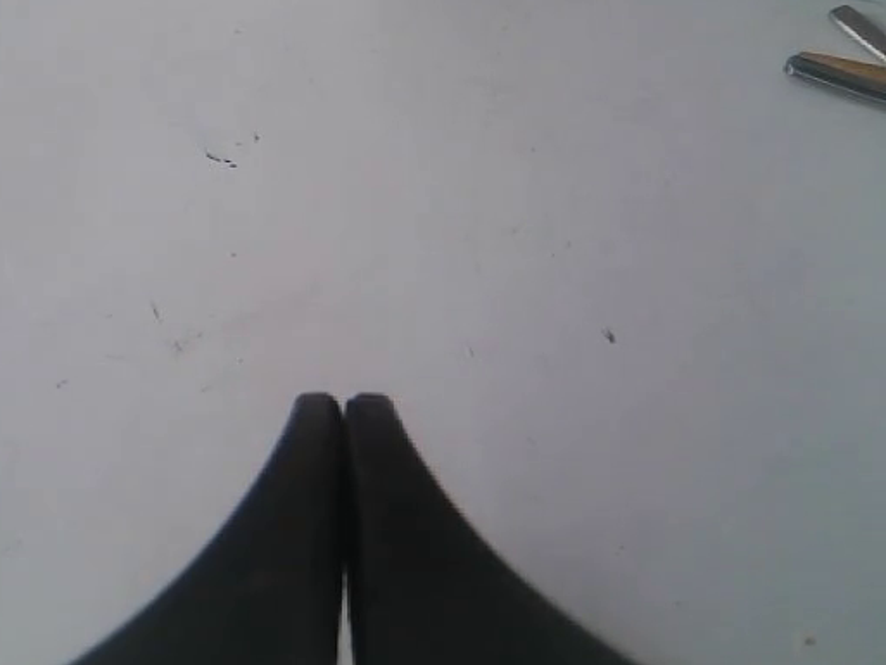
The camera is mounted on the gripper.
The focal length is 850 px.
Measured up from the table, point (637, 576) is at 0 millimetres.
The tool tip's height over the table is 104 millimetres.
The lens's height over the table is 215 millimetres.
